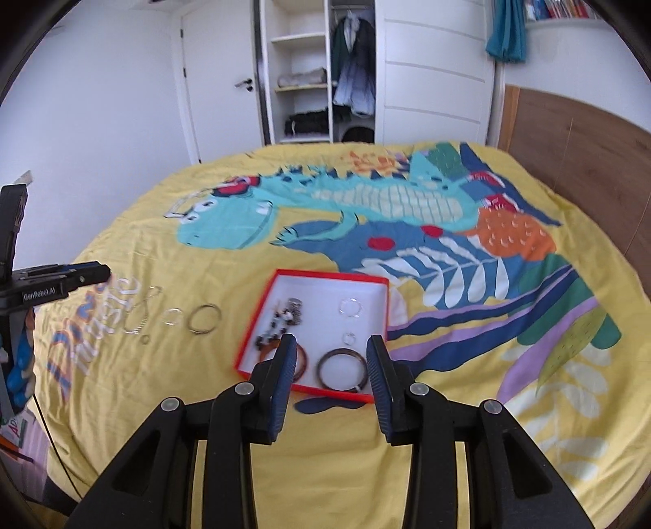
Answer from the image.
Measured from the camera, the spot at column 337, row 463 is 24.7 cm away.
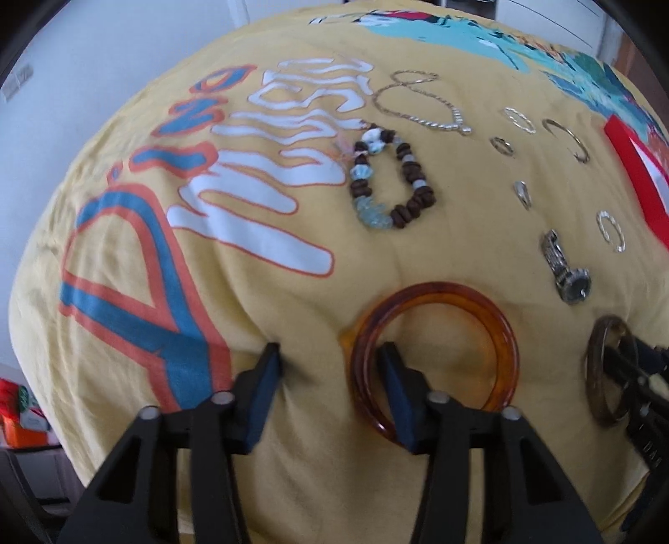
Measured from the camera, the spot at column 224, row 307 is 10.7 cm away.
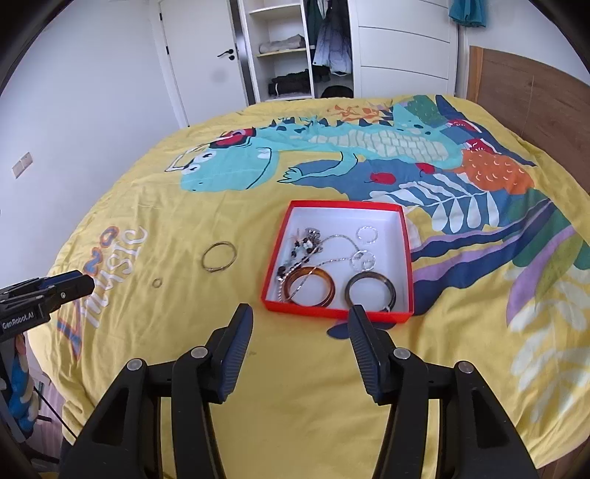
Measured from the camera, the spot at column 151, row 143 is 167.6 cm away.
